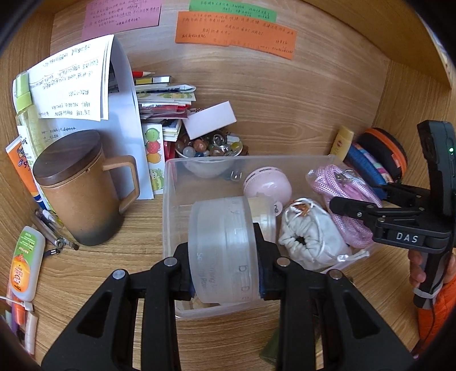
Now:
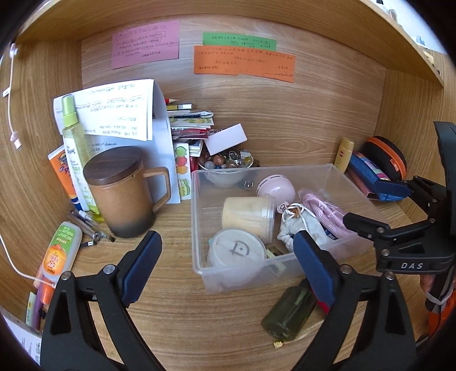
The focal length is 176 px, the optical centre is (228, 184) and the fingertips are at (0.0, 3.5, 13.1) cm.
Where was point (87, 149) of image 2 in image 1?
[42, 138]
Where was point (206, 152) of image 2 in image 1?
[185, 136]
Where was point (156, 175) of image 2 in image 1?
[121, 167]
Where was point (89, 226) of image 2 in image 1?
[51, 230]
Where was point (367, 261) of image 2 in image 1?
[369, 268]
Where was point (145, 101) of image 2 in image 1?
[100, 65]
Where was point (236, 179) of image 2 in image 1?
[221, 169]
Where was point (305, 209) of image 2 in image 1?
[314, 206]
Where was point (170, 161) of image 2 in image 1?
[138, 148]
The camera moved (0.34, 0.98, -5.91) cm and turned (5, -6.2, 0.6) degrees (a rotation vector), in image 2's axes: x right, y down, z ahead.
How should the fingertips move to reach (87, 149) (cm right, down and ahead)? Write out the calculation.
Match in image 1: (42, 138)
Lens distortion: too large to triangulate
Depth by eye ≈ 19.6 cm
Right of the camera ≈ -21.1 cm
Down from the camera ≈ -5.2 cm
From the fingertips = (right, down, depth) - fingertips = (-21.1, -5.2, 19.6) - (0.0, 3.5, 13.1) = (-21.1, -8.7, 6.5) cm
Between the fingers? no
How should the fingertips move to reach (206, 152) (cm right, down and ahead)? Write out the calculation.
Match in image 1: (185, 136)
Lens distortion: small
Without the rotation = (185, 136) rotated by (-5, 6.2, -0.6) degrees = (205, 153)
Shift in x = 205 - 206 = -1 px, too small to triangulate
Depth by eye ≈ 31.5 cm
Right of the camera = (x - centre x) * depth / focal length = (206 - 228) * 31.5 / 176 = -3.9 cm
Down from the camera = (y - centre y) * depth / focal length = (152 - 184) * 31.5 / 176 = -5.7 cm
From the fingertips = (right, down, depth) - fingertips = (-3.9, -5.7, 31.5) - (0.0, 3.5, 13.1) = (-3.9, -9.2, 18.4) cm
Between the fingers? no
